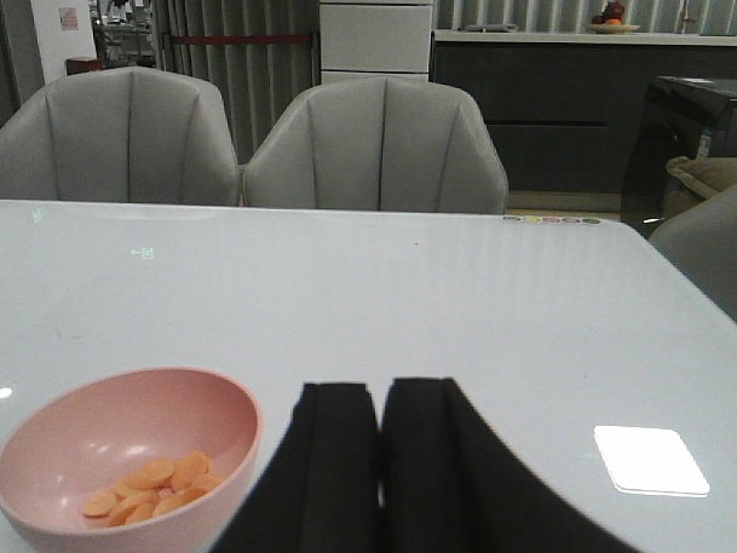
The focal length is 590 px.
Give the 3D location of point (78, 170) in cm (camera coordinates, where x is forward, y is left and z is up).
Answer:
(115.0, 56.0, 20.5)

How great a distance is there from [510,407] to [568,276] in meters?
0.27

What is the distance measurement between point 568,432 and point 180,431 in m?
0.26

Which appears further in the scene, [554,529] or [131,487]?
[131,487]

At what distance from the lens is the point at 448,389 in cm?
11.1

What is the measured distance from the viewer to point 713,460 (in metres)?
0.40

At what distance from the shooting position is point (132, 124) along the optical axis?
1.16 m

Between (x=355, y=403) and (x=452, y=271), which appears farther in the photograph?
(x=452, y=271)

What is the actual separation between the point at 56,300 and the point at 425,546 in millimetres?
610

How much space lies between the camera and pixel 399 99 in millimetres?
1133

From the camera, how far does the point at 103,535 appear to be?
26.0 centimetres

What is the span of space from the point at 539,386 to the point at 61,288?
483 millimetres

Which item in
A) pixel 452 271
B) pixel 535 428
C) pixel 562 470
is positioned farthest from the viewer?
pixel 452 271

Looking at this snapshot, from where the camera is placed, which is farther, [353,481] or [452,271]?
[452,271]

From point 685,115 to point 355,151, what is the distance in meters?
1.16

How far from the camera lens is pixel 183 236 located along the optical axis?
0.77 meters

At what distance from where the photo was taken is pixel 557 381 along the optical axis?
18.92 inches

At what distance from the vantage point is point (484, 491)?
0.08m

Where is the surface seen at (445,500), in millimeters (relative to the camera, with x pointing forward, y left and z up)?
(86, -11, -32)

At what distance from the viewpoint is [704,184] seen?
146.7 cm

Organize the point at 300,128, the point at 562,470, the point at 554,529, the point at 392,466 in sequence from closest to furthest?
the point at 554,529, the point at 392,466, the point at 562,470, the point at 300,128

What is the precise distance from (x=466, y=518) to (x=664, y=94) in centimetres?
217.0

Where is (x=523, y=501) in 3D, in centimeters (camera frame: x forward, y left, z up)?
(7.7, -2.0, -2.9)
